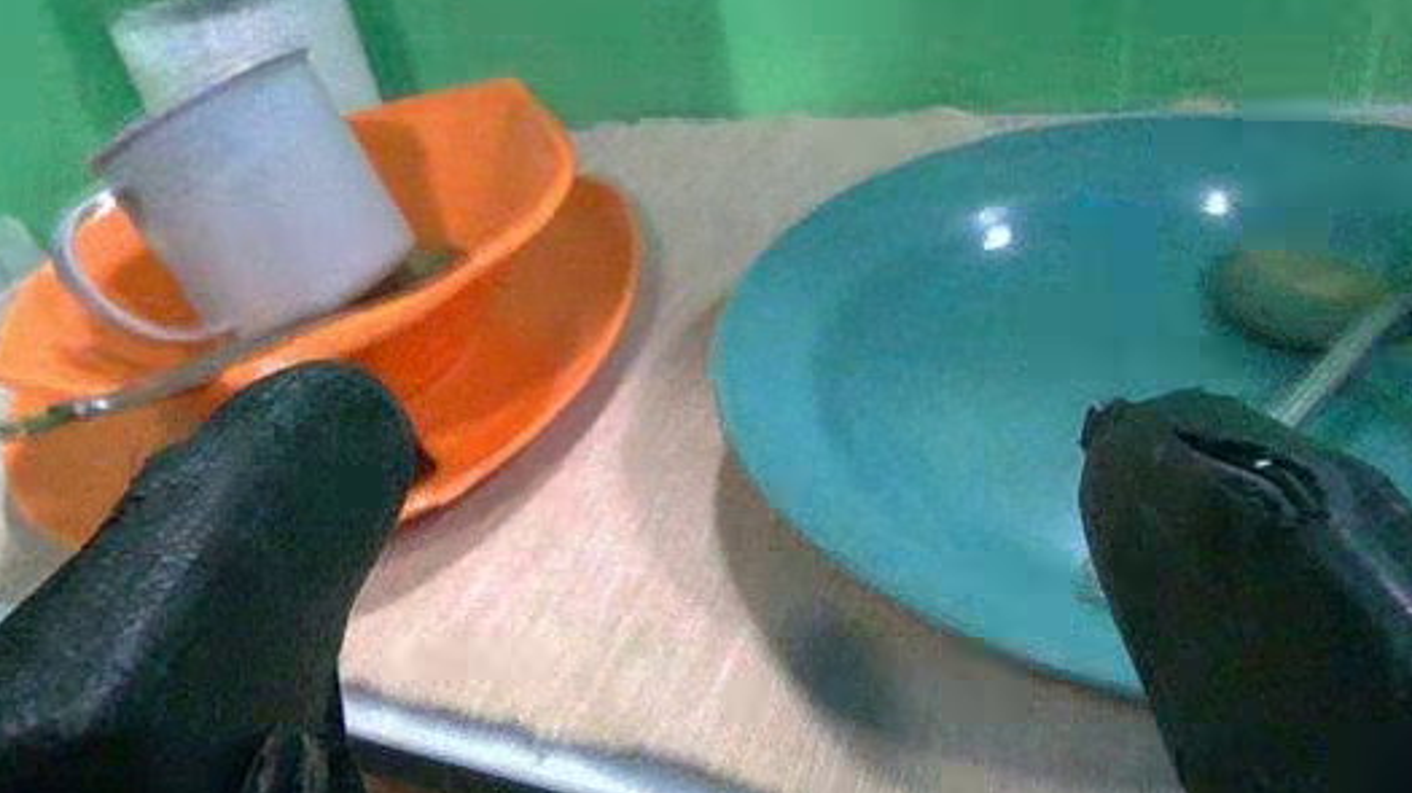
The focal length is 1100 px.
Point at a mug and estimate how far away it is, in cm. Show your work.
Pixel: (248, 186)
Edges: (73, 295), (362, 151)
Size in the image = √((362 - 73)² + (295 - 151)²) = 323 px
Physical size ≈ 9.1 cm
Distance from the camera = focal length · physical size / size in the image = 1100 · 9.1 / 323 = 31.0 cm
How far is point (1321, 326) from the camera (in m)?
0.264
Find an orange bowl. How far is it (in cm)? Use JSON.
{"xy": [474, 159], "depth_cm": 37.1}
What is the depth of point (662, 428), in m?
0.293
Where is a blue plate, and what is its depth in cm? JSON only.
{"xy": [918, 350], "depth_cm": 29.3}
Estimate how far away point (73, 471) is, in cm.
31.0
